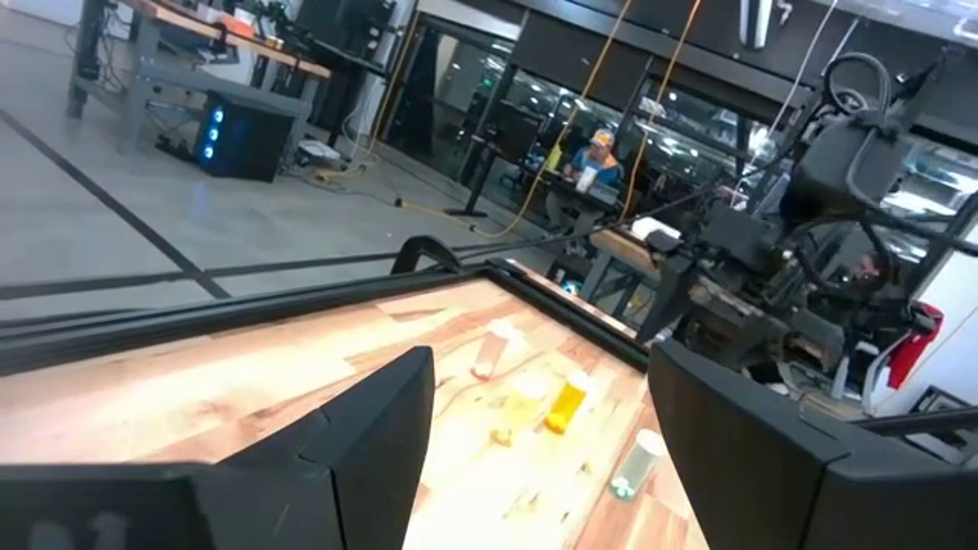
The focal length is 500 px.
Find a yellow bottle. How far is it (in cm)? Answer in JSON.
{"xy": [572, 396], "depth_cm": 48.3}
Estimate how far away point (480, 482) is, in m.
0.382
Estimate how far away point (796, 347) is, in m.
0.390
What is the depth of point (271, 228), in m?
2.453
